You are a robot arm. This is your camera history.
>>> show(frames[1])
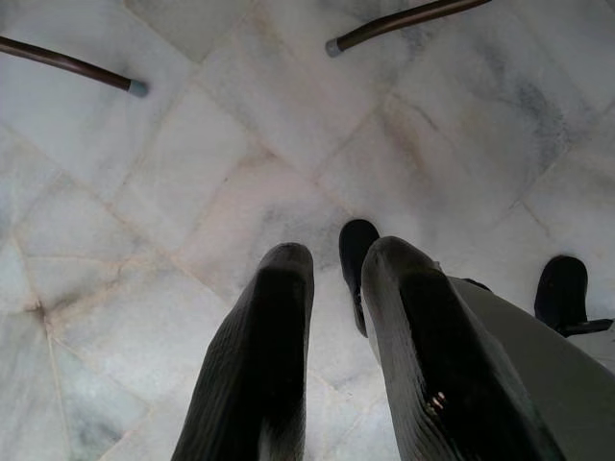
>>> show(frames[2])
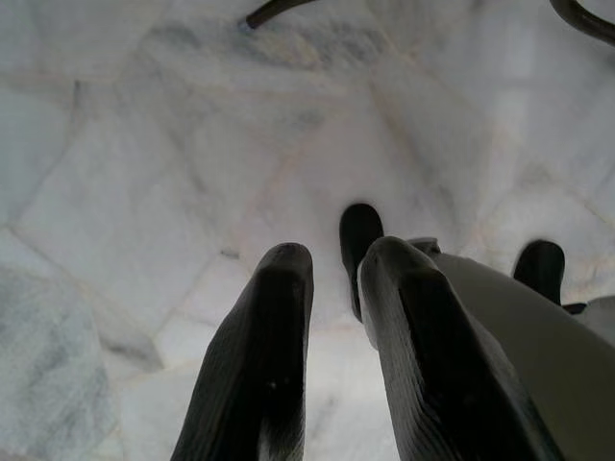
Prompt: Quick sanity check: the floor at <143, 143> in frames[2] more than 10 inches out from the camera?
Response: yep

